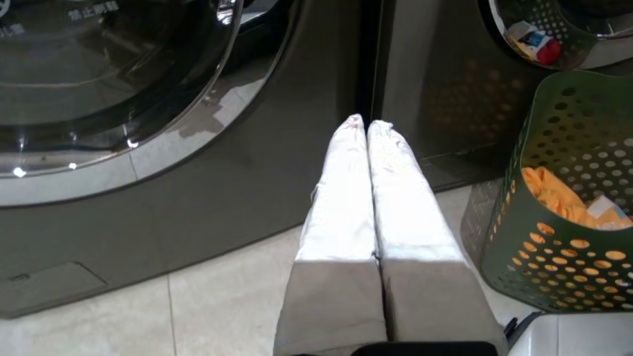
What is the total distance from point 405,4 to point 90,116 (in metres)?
0.380

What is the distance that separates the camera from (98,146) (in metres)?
0.477

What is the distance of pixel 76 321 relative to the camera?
0.738 metres

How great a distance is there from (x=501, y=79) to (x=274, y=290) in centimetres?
51.7

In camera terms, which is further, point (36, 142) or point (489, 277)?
point (489, 277)

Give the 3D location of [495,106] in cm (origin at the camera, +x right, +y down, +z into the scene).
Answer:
(28.3, -11.3, 64.8)

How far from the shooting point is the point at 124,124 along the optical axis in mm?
475

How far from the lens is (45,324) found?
2.417 feet

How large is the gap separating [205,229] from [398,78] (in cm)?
40.0

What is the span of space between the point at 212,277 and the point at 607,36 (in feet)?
2.423

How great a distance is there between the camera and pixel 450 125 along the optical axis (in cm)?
66.9

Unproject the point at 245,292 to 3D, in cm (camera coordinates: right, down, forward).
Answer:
(-12.7, 20.5, 76.1)

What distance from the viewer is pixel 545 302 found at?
2.251ft

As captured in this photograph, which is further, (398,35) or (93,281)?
(93,281)

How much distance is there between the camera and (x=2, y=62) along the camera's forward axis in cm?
38.6

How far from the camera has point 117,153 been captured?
0.487 meters

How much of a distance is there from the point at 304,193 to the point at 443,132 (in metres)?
0.259

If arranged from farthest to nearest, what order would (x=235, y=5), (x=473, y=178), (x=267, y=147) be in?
(x=473, y=178), (x=267, y=147), (x=235, y=5)

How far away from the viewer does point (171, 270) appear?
30.76 inches

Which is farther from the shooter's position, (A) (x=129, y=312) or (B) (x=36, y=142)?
(A) (x=129, y=312)

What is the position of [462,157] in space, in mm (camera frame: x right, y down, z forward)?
(270, -37, 762)

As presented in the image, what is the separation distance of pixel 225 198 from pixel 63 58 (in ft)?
1.036

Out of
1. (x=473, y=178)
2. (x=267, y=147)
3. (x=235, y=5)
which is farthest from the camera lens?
(x=473, y=178)
